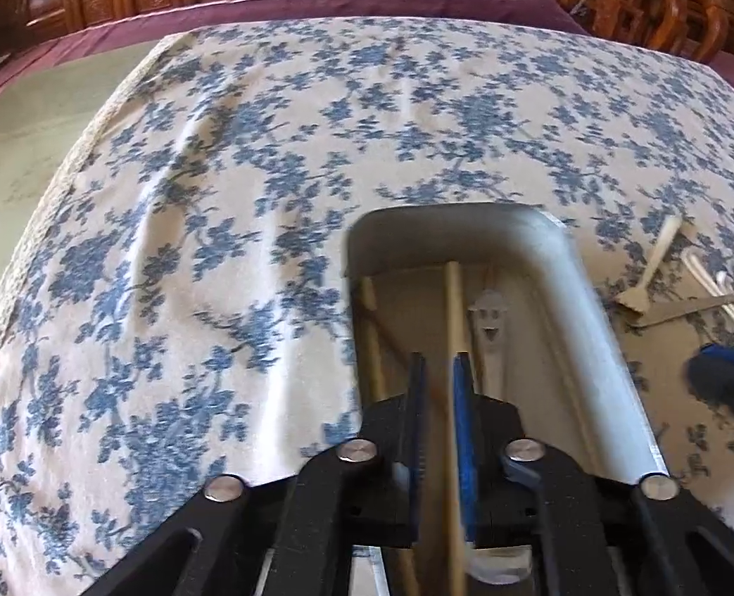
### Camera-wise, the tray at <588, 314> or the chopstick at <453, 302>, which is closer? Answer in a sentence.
Between the tray at <588, 314> and the chopstick at <453, 302>, the one that comes first in depth is the tray.

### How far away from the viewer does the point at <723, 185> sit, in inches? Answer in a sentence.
The distance from the camera to the point at <723, 185> is 13.1 inches.

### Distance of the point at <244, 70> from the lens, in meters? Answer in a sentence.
Seen from the camera, the point at <244, 70> lies at a depth of 0.448 meters.

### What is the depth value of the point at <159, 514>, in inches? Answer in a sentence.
Seen from the camera, the point at <159, 514> lies at a depth of 7.3 inches.

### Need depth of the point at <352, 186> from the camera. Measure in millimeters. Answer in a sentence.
The estimated depth of the point at <352, 186> from the camera is 322 millimeters.

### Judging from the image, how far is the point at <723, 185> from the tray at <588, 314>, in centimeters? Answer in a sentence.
The 3D distance between the point at <723, 185> and the tray at <588, 314> comes to 31.9 centimeters.

